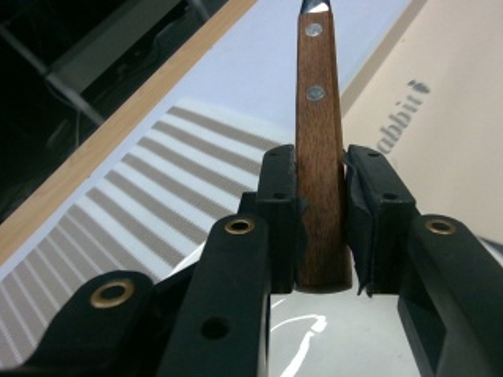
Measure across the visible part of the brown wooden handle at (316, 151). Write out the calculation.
Real span ≈ 1.4 cm
Opposite edges: (296, 151), (341, 151)
Span in pixels = 341 − 296 = 45 px
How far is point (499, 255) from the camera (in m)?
0.171
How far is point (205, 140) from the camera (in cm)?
31.2
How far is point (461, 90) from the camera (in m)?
0.244
